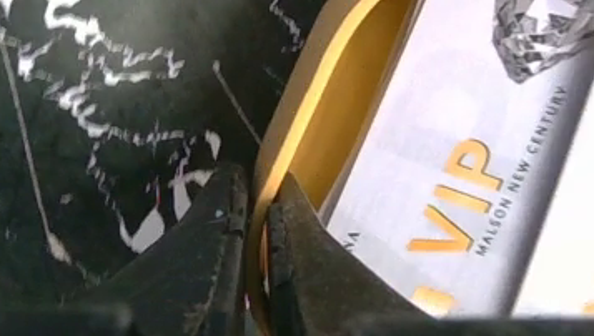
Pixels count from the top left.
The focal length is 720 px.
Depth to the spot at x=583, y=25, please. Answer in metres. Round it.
The spot at x=583, y=25 sits about 0.14 metres away.
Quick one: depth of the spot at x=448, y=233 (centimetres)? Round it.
Approximately 15 centimetres.
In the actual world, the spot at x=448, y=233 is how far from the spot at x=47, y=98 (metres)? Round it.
0.08 metres or so.
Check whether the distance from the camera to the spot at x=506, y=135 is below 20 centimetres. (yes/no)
Yes.
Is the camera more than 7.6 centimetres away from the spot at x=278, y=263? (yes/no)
Yes.
